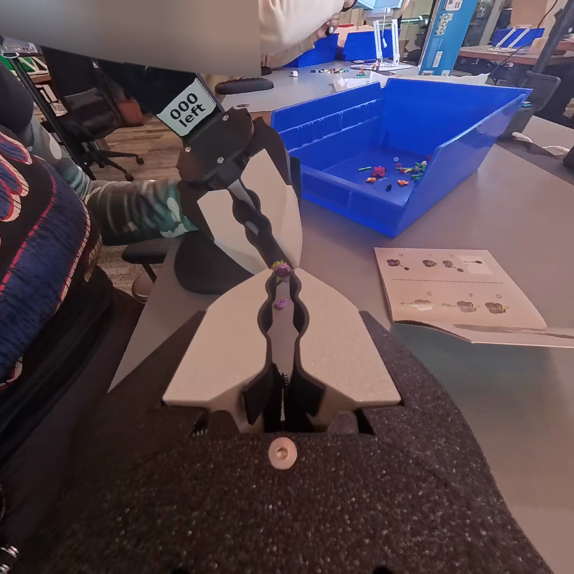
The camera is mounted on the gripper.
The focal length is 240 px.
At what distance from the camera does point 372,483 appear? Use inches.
1.8 in.
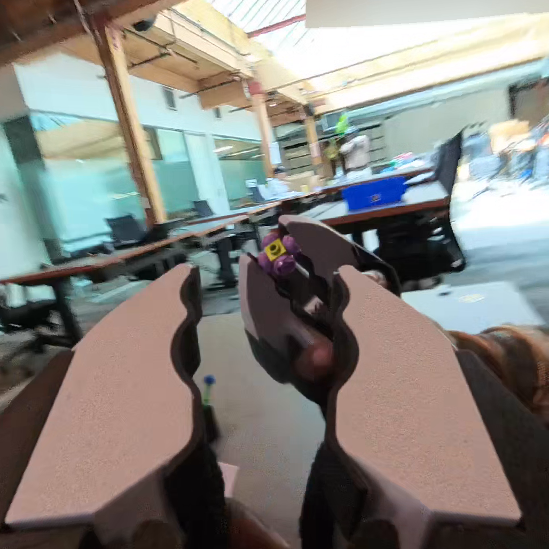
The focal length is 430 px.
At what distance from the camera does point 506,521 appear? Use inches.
2.3 in.
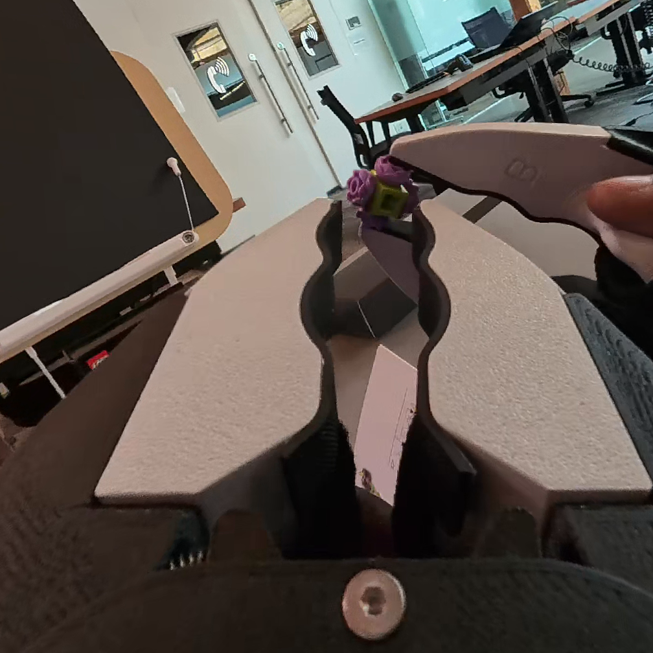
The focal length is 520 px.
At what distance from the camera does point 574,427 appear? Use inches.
2.8 in.
